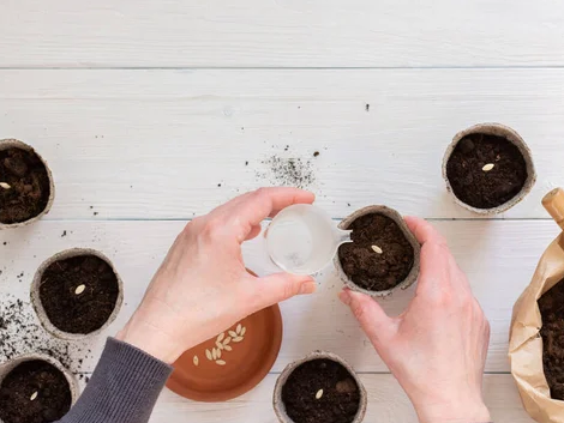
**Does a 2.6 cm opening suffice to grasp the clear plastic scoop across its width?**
no

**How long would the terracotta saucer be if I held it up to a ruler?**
Estimated 10.1 cm.

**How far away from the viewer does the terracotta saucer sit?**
Looks like 83.0 cm.

